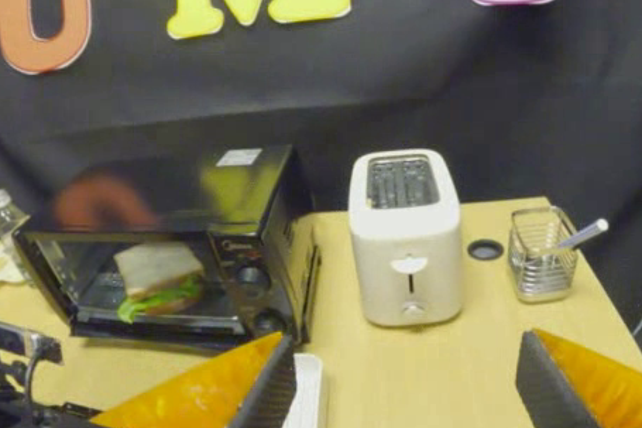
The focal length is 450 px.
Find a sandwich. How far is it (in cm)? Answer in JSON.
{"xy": [160, 266], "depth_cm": 50.3}
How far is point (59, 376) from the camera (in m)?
0.39
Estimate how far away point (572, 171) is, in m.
0.83
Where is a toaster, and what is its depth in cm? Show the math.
Location: (404, 195)
Edge pixels: (352, 239), (459, 236)
Size in pixels = √((459 - 352)² + (239 - 236)²) = 107 px
Physical size ≈ 10.8 cm
Depth = focal length · physical size / size in pixels = 450 · 10.8 / 107 = 45.4 cm
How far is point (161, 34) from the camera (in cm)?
73.9
